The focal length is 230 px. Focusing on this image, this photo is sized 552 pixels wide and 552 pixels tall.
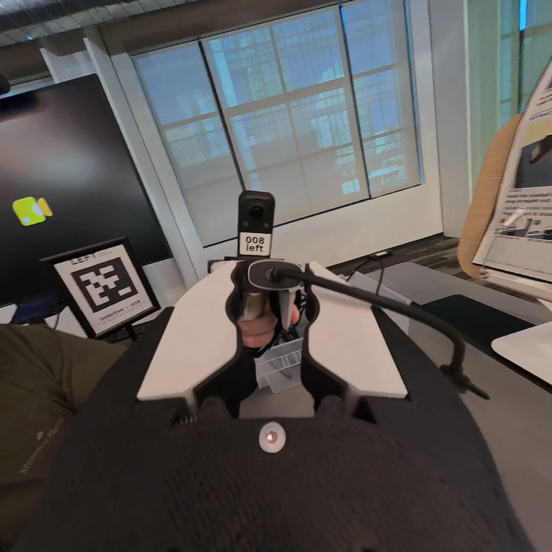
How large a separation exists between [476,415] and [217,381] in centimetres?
38.5

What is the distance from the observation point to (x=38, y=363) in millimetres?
332

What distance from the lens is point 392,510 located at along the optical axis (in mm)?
41

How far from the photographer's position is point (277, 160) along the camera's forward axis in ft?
9.13

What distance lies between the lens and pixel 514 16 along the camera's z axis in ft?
8.76

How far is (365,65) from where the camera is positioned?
2629mm

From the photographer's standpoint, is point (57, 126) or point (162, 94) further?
point (162, 94)

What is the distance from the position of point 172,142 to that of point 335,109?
1927mm

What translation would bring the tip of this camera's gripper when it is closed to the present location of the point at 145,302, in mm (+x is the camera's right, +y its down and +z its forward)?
(-512, 109, 762)

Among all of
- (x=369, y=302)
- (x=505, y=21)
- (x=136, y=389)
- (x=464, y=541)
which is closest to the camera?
(x=464, y=541)

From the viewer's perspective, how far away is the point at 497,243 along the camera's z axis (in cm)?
33.3

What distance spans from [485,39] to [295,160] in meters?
2.19

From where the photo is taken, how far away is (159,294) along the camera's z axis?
105.72 inches

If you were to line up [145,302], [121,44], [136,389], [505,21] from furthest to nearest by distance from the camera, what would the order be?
1. [505,21]
2. [121,44]
3. [145,302]
4. [136,389]

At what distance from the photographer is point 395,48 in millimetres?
2615

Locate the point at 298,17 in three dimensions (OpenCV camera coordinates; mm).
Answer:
(240, -2713, 2430)

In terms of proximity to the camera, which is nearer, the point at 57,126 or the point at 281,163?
the point at 57,126

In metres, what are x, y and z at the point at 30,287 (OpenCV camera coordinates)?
(-1.451, 0.065, 1.369)

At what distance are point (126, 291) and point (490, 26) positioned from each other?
12.926ft

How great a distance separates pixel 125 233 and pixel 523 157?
5.236 ft

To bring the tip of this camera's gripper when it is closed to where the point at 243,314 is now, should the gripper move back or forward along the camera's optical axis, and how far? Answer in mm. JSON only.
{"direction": "forward", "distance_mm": 105}

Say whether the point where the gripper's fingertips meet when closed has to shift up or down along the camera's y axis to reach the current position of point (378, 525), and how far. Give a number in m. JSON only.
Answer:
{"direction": "down", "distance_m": 0.049}

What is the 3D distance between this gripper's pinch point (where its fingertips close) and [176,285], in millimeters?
2808

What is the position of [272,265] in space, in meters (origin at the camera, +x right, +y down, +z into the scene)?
(-0.002, -0.005, 0.122)

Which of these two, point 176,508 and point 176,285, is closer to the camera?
point 176,508

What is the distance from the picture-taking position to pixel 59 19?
168.1 centimetres

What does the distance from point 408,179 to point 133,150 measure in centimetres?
317.9
